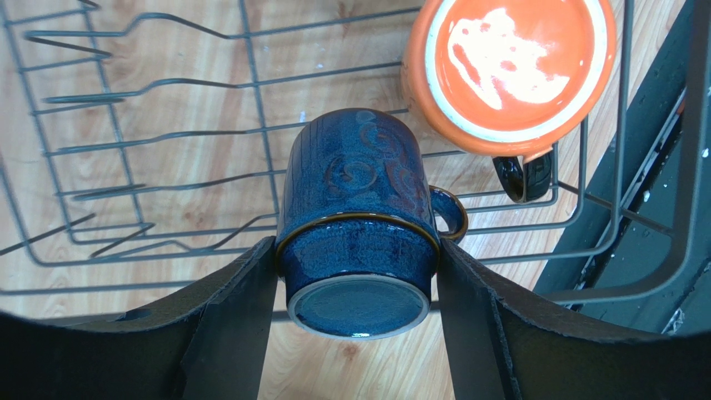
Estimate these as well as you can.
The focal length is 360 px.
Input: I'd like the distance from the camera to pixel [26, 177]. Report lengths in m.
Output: About 0.300 m.
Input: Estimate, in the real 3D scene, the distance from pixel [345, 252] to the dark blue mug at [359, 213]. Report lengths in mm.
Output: About 13 mm.
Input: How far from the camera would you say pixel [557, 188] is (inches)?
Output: About 9.6 in.
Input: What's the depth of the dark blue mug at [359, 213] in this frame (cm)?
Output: About 11.6 cm.
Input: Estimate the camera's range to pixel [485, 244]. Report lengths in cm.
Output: About 27.7 cm.
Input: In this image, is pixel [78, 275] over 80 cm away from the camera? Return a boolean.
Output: False
